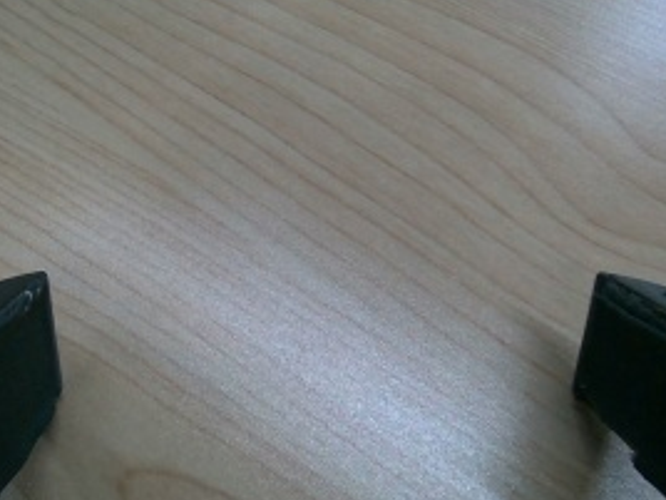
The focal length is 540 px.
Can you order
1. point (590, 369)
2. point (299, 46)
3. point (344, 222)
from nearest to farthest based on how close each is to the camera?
point (590, 369)
point (344, 222)
point (299, 46)

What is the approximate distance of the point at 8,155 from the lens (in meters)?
0.114

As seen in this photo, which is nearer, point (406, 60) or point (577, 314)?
point (577, 314)

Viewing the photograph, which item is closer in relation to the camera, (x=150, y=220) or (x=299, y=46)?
(x=150, y=220)

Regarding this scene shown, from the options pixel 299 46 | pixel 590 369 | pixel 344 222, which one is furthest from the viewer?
pixel 299 46

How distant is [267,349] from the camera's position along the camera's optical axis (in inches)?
3.96

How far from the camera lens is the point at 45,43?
0.431ft

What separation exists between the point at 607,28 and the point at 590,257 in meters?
0.070

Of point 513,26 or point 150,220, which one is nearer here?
point 150,220

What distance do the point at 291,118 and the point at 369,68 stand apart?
2.5cm

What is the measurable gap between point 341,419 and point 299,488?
0.55 inches

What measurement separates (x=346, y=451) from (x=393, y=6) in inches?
4.51

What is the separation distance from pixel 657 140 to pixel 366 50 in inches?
2.78

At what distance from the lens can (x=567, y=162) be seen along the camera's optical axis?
5.05 inches

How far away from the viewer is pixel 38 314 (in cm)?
7.4

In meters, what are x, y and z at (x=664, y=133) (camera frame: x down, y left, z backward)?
(-0.027, -0.076, -0.135)

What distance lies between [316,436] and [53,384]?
1.80 inches

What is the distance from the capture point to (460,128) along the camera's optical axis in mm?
130

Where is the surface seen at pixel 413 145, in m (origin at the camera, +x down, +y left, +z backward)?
(-0.024, -0.018, -0.126)

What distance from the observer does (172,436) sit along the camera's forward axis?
91mm

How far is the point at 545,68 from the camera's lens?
14.2 centimetres

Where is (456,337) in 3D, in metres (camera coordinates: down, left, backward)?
(0.017, -0.023, -0.106)

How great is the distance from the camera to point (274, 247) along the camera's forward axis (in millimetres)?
111
